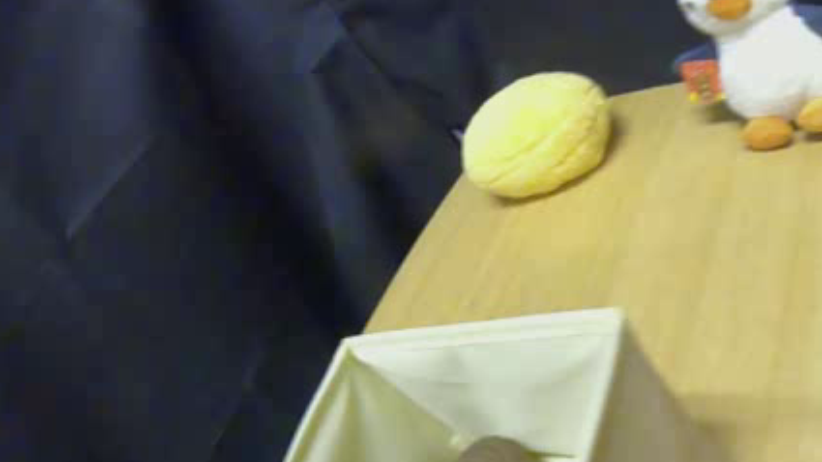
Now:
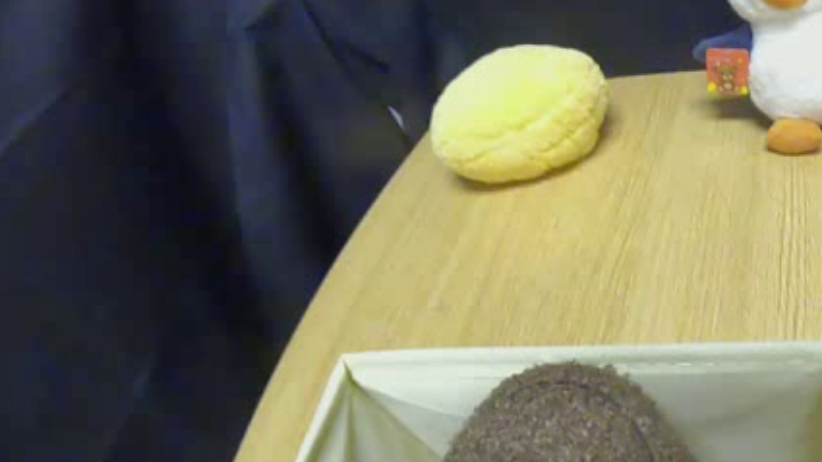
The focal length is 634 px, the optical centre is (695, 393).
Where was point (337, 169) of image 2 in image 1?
[413, 188]
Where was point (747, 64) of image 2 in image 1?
[717, 73]
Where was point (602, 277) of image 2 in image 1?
[594, 274]
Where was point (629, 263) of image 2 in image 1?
[616, 261]
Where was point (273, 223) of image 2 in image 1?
[359, 239]
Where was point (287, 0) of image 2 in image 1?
[343, 43]
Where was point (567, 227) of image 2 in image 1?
[573, 232]
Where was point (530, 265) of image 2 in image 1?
[542, 267]
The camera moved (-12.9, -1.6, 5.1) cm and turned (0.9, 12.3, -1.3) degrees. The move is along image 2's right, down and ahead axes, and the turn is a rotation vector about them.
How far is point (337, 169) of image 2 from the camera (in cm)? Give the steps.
Same point in image 1: (413, 188)
Lens distortion: too large to triangulate
Depth by eye ≈ 80.6 cm
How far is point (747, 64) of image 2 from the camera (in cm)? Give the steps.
Same point in image 1: (717, 73)
Lens distortion: too large to triangulate
Depth by eye ≈ 48.0 cm
